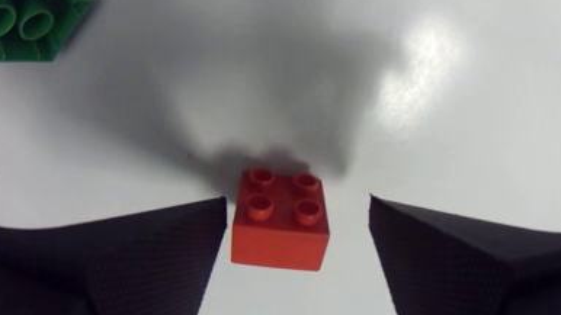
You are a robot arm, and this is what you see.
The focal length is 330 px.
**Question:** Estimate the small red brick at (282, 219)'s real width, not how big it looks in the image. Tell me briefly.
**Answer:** Maybe 0.030 metres.

